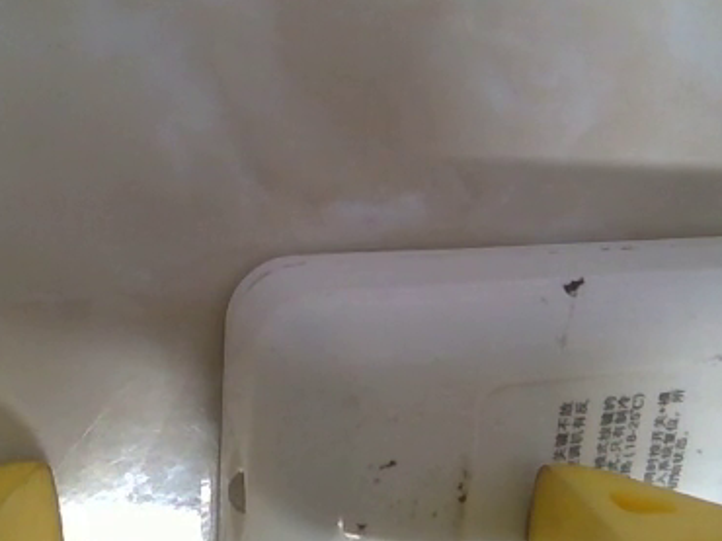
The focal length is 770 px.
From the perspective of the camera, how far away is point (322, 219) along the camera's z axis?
0.313 feet

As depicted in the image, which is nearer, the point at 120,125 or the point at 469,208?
the point at 120,125

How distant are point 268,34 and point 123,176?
0.076 ft

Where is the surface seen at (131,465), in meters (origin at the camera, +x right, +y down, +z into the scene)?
(-0.029, 0.024, 0.095)

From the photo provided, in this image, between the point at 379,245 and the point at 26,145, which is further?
the point at 379,245

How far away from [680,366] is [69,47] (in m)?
0.082

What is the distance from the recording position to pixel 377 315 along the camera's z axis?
8.4 cm

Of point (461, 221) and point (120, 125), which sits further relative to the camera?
point (461, 221)

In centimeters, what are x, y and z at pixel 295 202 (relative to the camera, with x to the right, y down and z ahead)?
(-0.8, -0.8, 9.3)

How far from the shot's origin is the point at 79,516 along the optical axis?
3.71 inches

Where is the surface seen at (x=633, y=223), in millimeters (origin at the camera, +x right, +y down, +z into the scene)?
(39, -7, 114)

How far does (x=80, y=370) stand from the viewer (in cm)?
8.9

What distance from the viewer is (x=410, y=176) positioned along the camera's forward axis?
98mm

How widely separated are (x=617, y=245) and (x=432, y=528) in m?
0.045

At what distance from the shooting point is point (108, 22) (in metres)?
0.079

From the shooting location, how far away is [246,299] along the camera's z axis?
0.290 feet

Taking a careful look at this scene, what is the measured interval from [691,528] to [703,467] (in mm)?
32

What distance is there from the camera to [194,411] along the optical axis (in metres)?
0.096

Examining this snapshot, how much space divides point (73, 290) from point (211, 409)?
0.024 metres

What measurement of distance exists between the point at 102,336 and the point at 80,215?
0.015 meters

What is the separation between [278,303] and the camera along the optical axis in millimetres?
83
